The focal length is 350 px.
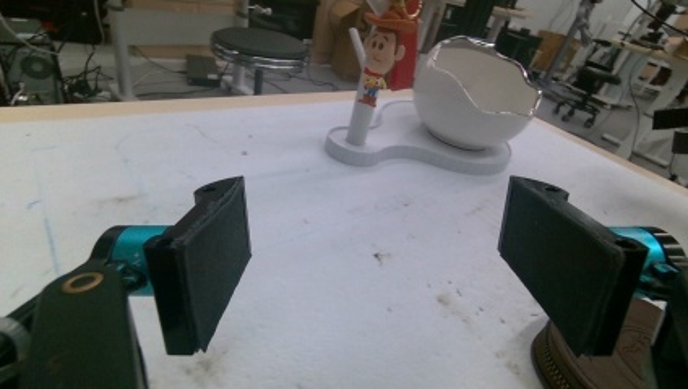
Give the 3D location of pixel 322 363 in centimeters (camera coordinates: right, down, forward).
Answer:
(-1.1, 8.4, 17.3)

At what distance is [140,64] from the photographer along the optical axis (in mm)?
2095

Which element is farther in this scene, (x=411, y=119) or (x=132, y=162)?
(x=411, y=119)

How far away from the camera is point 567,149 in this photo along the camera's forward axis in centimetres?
52.8

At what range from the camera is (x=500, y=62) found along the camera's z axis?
1.365 ft

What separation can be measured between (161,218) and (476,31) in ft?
4.742

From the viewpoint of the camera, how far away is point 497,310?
8.95 inches

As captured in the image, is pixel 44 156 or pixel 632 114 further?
pixel 632 114

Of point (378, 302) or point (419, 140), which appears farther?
point (419, 140)

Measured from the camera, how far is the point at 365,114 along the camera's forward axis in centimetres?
33.3

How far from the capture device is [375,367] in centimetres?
17.8

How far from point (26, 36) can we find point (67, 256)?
4.754ft

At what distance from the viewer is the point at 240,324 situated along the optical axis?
180 millimetres

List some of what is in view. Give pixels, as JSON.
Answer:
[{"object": "small cowboy figure key ring", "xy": [374, 60]}, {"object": "white eggshell-shaped bowl", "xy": [474, 91]}]

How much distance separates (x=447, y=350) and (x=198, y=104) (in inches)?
13.24

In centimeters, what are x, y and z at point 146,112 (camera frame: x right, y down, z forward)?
(-19.1, -7.9, 33.8)

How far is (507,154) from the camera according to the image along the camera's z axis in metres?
0.420

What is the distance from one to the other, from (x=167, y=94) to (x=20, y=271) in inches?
76.03
